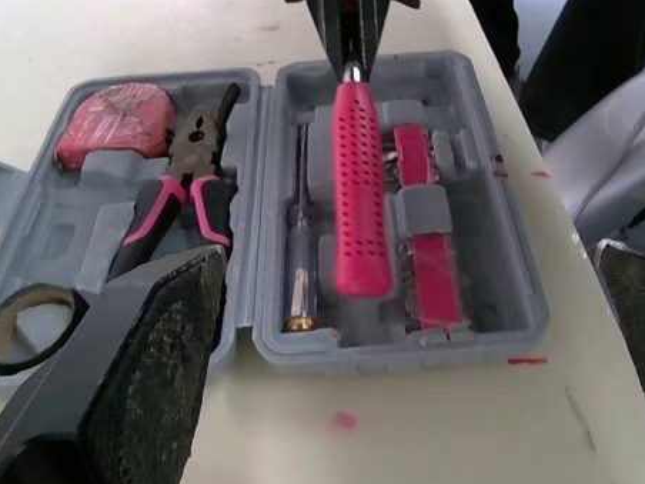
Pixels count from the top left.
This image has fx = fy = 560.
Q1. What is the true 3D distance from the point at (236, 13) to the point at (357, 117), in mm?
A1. 214

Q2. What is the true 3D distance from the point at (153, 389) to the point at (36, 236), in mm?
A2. 224

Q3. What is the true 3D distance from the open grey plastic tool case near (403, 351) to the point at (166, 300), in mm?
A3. 141

